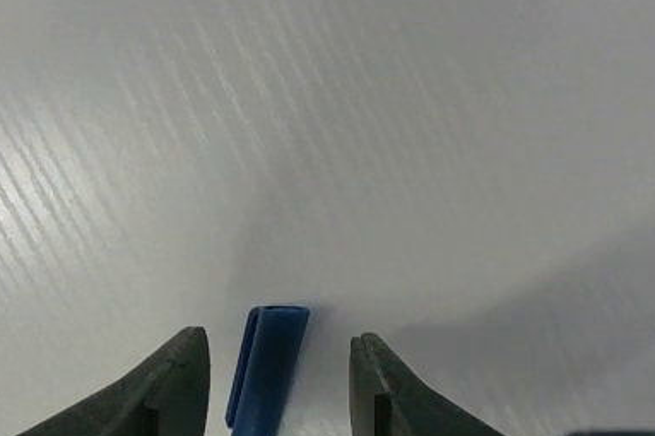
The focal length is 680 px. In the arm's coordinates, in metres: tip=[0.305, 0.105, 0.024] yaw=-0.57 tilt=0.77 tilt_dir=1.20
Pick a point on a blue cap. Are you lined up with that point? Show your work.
Blue cap: pixel (267, 353)
Where the gripper would land if lowered vertically: (298, 331)
Error right in the image ≈ -0.008 m
Error up in the image ≈ -0.006 m
Image right, in the arm's axes = (cos(yaw), sin(yaw)) = (cos(-0.57), sin(-0.57)) = (0.842, -0.540)
Image up, in the arm's axes = (-sin(yaw), cos(yaw)) = (0.540, 0.842)
Move = error right × image right + error up × image up = -0.008 × (0.842, -0.540) + (-0.006) × (0.540, 0.842) = (-0.010, -0.001) m
Target = tip + move = (0.305, 0.105) + (-0.010, -0.001) = (0.295, 0.104) m
Length of the move = √((-0.010)² + (-0.001)²) = 0.010 m
Lined up (within 0.02 m)? 0.010 < 0.02, so yes
